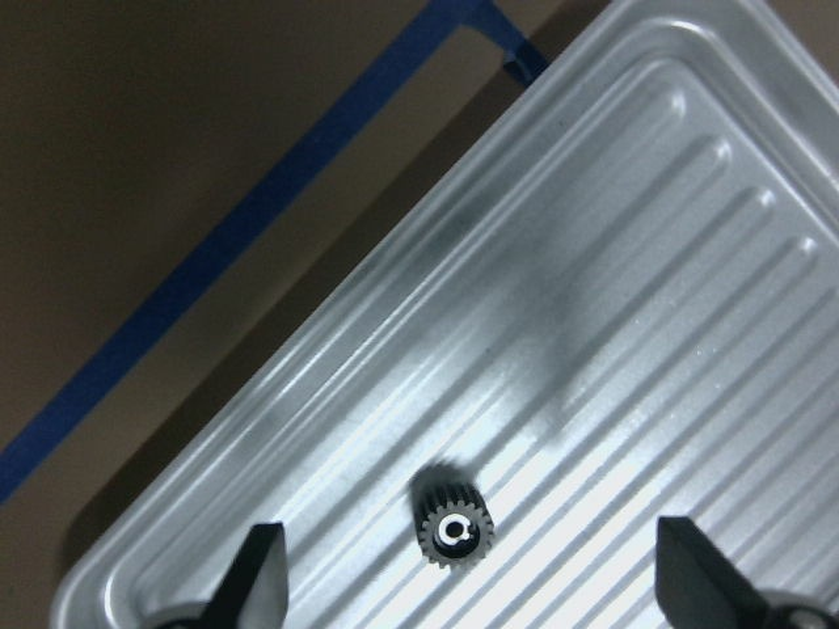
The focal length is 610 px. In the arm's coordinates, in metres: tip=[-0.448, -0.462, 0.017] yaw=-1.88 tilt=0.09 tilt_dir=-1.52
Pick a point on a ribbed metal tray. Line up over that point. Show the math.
Ribbed metal tray: at (629, 262)
Spot straight below the gripper: (462, 521)
Error right in the image: about 0.049 m
Error up in the image: about 0.070 m
Image right, in the arm's axes = (cos(yaw), sin(yaw)) = (cos(-1.88), sin(-1.88)) = (-0.304, -0.953)
Image up, in the arm's axes = (-sin(yaw), cos(yaw)) = (0.953, -0.304)
Move = error right * image right + error up * image up = 0.049 * (-0.304, -0.953) + 0.070 * (0.953, -0.304) = (0.052, -0.068) m
New position = tip + move = (-0.448, -0.462) + (0.052, -0.068) = (-0.396, -0.530) m
Length of the move = sqrt(0.052^2 + (-0.068)^2) = 0.086 m
Lined up already (within 0.02 m)? 0.086 >= 0.02, so no
